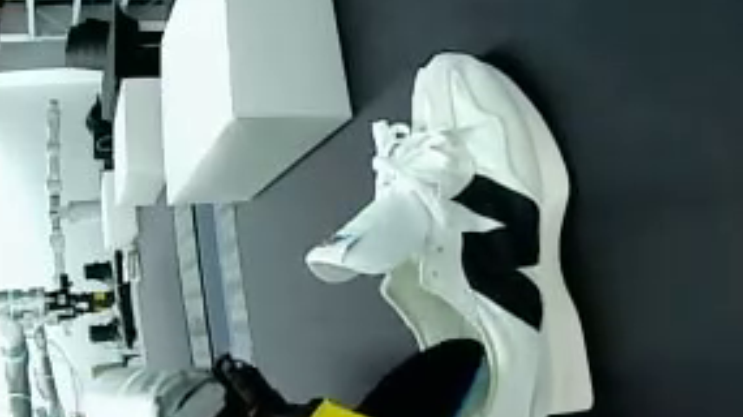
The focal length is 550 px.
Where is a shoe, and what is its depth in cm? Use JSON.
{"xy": [460, 228], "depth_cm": 34.2}
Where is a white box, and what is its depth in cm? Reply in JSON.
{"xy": [251, 48], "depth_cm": 53.8}
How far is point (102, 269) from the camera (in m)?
3.68
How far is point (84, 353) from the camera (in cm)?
386.0
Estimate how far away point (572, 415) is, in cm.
37.3
